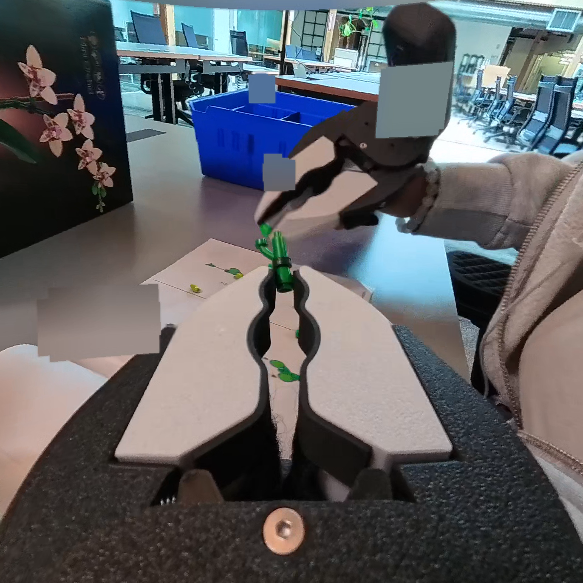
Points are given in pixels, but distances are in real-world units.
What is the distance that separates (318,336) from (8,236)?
314 millimetres

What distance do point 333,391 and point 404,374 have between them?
0.018 metres

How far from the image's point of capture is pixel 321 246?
0.384m

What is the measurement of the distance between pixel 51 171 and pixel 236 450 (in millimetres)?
338

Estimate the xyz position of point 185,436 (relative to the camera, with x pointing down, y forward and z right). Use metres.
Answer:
(0.028, 0.067, -0.021)

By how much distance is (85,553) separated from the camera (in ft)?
0.154

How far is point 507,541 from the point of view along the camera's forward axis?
52mm

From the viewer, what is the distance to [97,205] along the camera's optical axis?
36.2 centimetres

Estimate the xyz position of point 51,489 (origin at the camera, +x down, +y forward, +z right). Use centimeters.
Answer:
(3.4, 5.8, -4.1)

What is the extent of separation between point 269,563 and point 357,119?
30.2 centimetres

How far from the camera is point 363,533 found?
0.049 meters

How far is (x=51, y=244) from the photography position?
0.310 meters

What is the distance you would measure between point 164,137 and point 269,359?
0.644 m

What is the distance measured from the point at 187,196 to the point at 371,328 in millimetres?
416

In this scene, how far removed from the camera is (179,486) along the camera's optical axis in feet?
0.199

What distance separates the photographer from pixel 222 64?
138.66 inches

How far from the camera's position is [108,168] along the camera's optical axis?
0.362 meters

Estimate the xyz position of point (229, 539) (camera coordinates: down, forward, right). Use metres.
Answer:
(0.035, 0.048, -0.009)
